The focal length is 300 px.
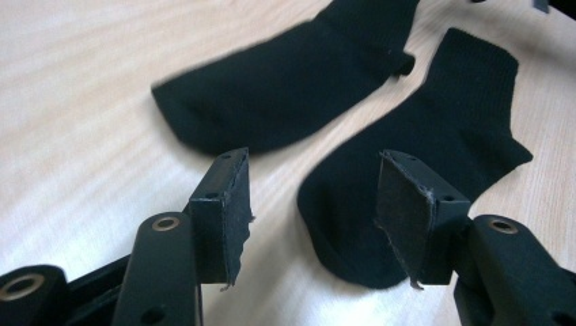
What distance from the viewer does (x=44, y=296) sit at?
5.1cm

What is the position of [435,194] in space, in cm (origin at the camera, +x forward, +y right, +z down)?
(7.5, 3.8, 0.8)

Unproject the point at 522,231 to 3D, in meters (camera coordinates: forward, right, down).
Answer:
(0.066, 0.053, 0.015)

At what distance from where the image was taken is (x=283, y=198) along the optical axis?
15.6cm

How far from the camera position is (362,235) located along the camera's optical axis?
0.151 metres

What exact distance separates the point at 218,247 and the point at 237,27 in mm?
186

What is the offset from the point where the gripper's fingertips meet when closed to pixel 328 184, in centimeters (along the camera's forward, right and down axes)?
(4.9, 1.2, 0.4)

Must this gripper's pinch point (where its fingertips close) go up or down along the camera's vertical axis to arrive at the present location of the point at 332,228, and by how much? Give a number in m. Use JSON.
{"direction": "down", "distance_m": 0.025}

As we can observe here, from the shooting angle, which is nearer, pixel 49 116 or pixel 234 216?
pixel 234 216

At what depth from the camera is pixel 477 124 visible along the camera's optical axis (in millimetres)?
217

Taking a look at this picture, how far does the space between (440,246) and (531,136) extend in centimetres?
22.6

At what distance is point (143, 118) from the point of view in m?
0.161

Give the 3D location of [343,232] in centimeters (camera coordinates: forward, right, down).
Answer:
(14.8, 2.8, 3.5)

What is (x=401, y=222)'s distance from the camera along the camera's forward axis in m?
0.090

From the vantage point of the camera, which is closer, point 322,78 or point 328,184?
point 328,184

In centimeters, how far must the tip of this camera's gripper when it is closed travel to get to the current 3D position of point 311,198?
4.5

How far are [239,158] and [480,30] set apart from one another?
1.071ft

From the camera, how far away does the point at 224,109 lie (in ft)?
0.559

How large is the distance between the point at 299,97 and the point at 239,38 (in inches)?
2.57

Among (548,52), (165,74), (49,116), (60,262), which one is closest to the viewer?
(60,262)

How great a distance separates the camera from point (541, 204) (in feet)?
0.652

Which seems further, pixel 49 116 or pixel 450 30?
pixel 450 30

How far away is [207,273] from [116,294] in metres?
0.022

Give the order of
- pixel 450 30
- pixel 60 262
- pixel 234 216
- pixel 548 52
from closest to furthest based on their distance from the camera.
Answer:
pixel 234 216
pixel 60 262
pixel 450 30
pixel 548 52

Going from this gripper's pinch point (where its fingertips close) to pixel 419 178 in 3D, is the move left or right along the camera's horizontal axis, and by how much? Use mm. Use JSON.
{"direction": "right", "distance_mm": 28}

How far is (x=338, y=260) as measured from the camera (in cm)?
14.1

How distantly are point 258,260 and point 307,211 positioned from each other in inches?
1.37
